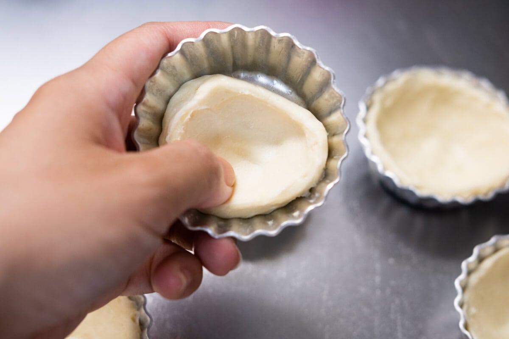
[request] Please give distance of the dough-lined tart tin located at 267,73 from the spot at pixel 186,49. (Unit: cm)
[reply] 3.2
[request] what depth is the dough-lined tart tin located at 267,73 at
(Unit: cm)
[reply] 21.3
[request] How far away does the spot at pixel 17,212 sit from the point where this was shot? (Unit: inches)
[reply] 6.0
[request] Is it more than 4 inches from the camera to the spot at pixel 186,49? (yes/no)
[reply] yes
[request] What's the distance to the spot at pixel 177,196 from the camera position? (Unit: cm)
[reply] 16.5
